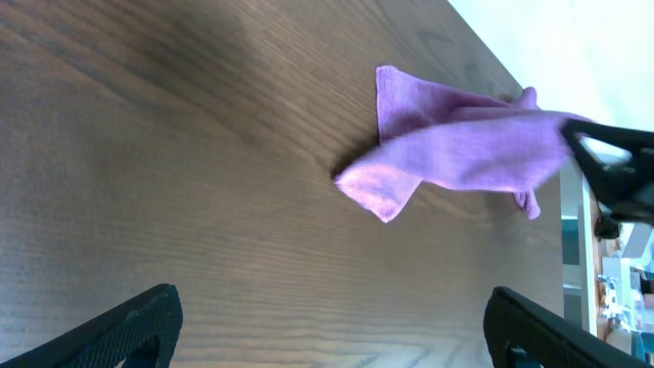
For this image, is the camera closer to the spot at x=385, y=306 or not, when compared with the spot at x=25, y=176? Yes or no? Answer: No.
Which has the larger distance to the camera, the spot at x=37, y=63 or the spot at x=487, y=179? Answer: The spot at x=487, y=179.
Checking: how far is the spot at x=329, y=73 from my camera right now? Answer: ~34.6 cm.
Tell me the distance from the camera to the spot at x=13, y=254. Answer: ~17.8 cm.
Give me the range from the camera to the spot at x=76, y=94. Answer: ~20.1 cm.
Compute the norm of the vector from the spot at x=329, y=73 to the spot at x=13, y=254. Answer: ~28.5 cm.
